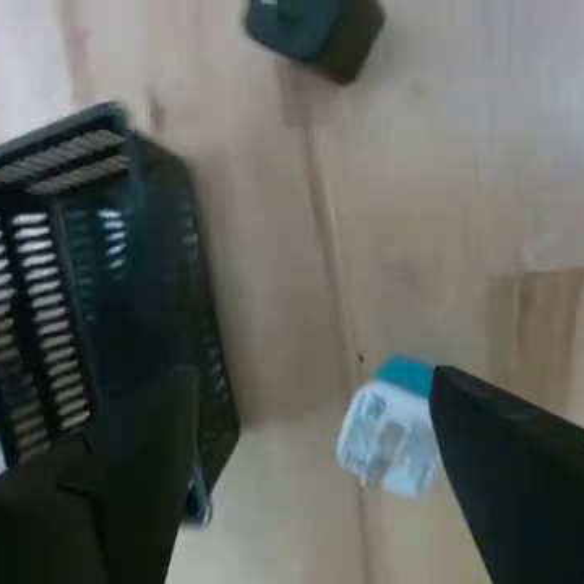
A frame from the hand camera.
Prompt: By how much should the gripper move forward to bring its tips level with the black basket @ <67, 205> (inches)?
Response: 6.5 inches

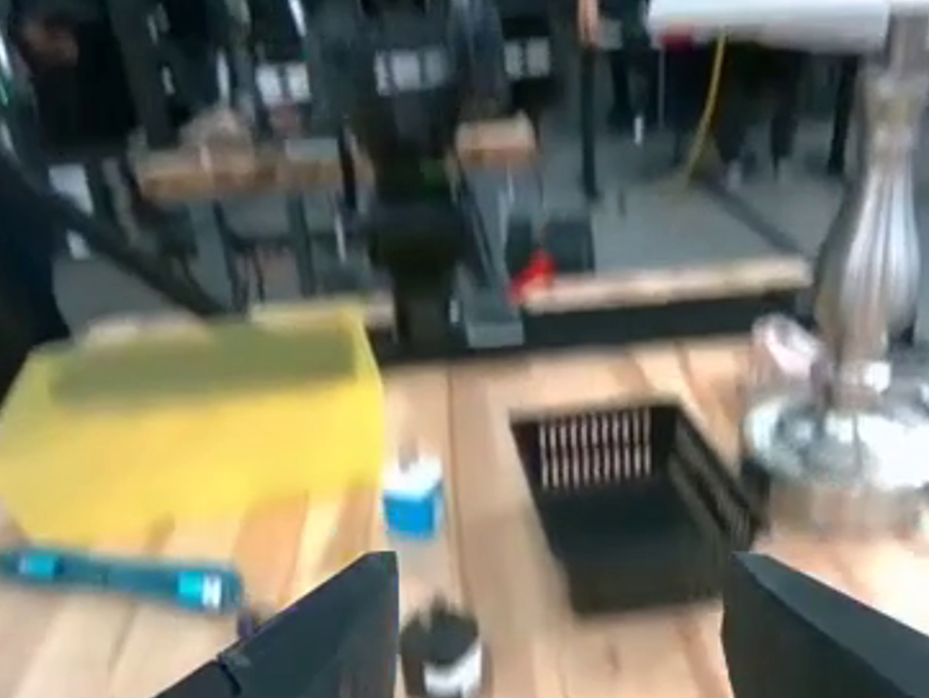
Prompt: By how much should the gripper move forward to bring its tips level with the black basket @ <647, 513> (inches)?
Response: 15.2 inches

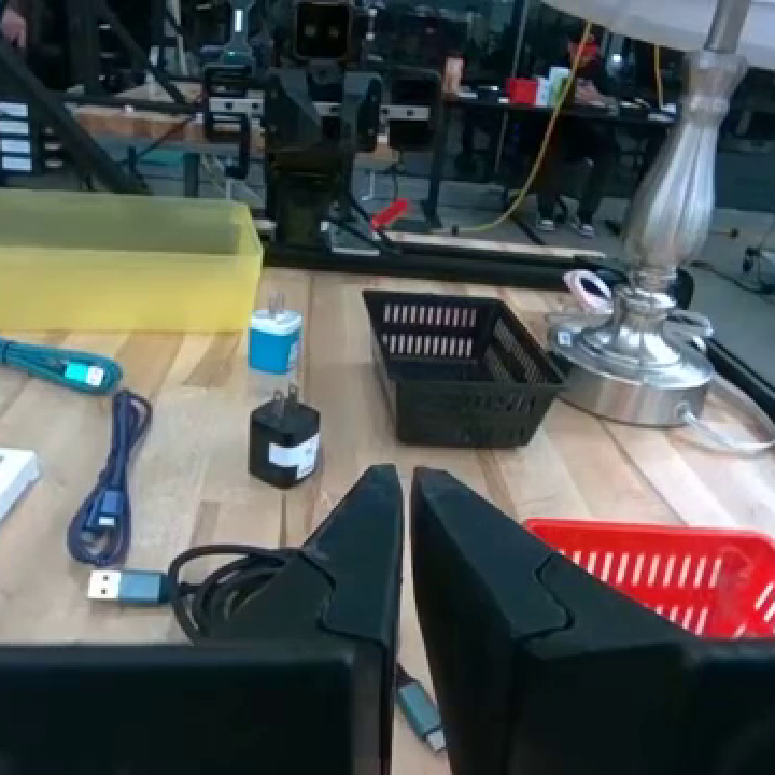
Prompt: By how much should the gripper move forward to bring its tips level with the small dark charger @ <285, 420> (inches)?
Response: 10.1 inches

